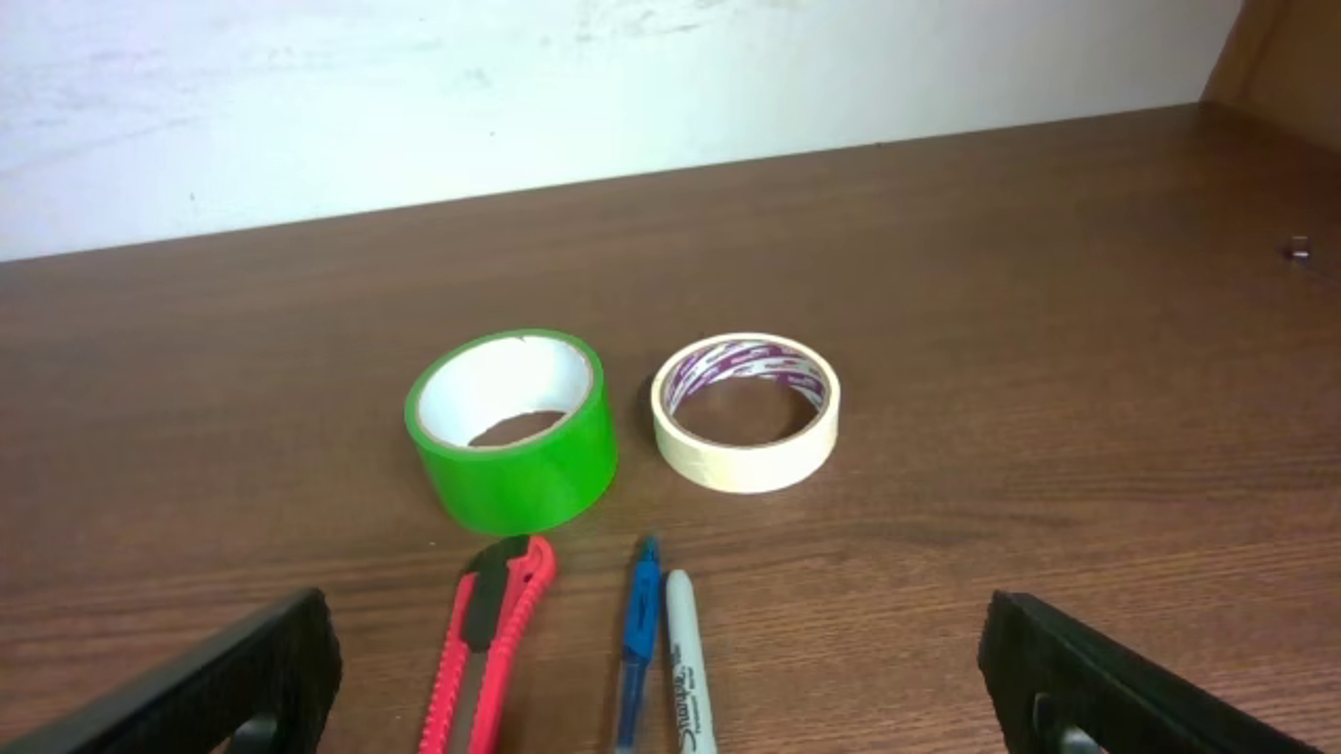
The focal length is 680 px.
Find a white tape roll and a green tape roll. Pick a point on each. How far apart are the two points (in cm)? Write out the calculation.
White tape roll: at (742, 355), depth ~ 36.5 cm
Green tape roll: at (514, 489), depth ~ 28.6 cm
Offset in the image plane ~ 12.0 cm
Depth offset = 36.5 - 28.6 = 7.9 cm
Straight-line distance = sqrt(offset in the image plane**2 + depth offset**2) = sqrt(12.0**2 + 7.9**2) = 14.4 cm
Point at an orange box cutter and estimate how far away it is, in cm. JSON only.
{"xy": [510, 572], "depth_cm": 27.7}
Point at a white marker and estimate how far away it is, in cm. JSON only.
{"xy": [682, 614], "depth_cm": 25.7}
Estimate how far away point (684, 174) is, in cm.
59.7
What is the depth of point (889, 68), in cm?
57.0
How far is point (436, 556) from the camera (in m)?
0.299
